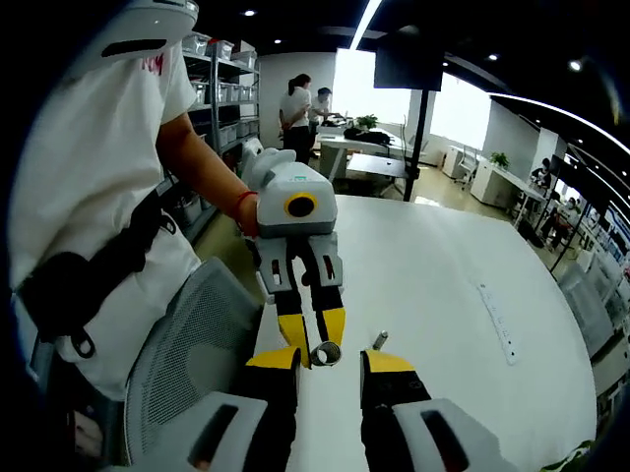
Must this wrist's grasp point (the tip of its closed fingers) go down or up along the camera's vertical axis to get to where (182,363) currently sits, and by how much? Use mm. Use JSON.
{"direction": "down", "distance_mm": 108}

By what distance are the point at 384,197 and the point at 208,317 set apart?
8.152ft

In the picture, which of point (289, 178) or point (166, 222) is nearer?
point (289, 178)

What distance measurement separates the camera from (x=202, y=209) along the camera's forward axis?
1.819 metres

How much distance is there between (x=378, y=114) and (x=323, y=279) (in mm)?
4785

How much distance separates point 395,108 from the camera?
3.567m

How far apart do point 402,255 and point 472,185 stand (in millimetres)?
4296

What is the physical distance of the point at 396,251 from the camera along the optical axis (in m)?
0.588

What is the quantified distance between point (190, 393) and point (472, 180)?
495.4 cm

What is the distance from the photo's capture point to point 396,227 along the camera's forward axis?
26.98 inches

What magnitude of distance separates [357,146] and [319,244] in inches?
84.03

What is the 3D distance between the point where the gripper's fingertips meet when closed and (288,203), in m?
0.118

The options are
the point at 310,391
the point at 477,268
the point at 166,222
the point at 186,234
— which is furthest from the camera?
the point at 186,234

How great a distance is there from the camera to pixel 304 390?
29.4 cm

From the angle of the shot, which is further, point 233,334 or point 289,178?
point 233,334

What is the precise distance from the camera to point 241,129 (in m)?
2.448

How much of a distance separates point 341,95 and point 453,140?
112.84 inches

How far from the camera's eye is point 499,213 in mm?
2958

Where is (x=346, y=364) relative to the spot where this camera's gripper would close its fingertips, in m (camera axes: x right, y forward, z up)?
(0.034, 0.211, -0.139)

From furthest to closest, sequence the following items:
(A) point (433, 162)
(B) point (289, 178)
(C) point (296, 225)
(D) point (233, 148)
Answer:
(A) point (433, 162) → (D) point (233, 148) → (C) point (296, 225) → (B) point (289, 178)

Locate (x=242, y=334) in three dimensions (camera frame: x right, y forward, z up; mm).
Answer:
(-160, 364, -161)

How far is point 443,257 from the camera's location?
583 millimetres

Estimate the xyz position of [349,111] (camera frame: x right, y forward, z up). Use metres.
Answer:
(0.541, 3.738, 3.037)

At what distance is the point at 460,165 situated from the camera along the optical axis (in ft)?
11.942

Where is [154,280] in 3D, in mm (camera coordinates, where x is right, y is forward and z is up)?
(-212, 194, -35)

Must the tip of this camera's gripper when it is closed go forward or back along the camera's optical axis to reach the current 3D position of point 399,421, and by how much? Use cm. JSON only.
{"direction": "back", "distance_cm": 7.8}

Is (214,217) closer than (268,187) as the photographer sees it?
No
